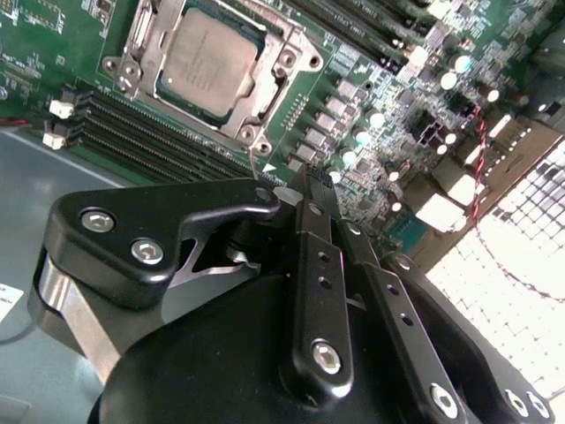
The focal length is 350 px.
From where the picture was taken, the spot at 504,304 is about 15 centimetres away.
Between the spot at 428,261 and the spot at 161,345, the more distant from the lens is the spot at 428,261.
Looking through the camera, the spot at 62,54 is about 19 centimetres away.
